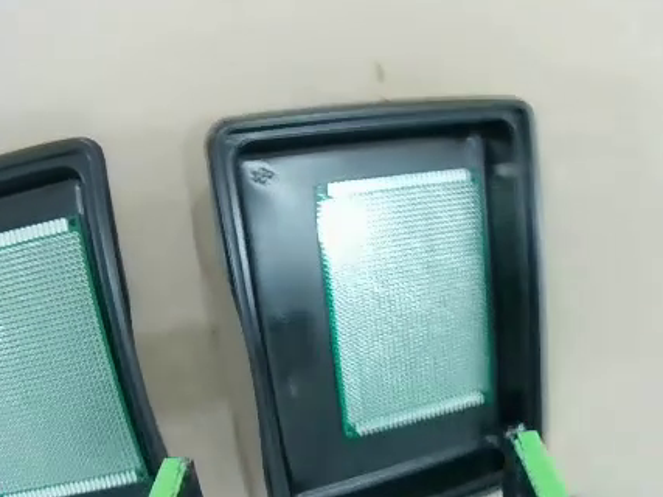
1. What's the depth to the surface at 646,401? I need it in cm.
32.0cm from the camera.
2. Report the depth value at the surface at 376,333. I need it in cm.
Around 25.5cm.
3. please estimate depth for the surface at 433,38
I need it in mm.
Maybe 248mm.
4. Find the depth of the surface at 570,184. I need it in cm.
I'd say 27.9cm.
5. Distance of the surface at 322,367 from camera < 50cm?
yes
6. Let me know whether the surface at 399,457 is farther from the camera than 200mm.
yes
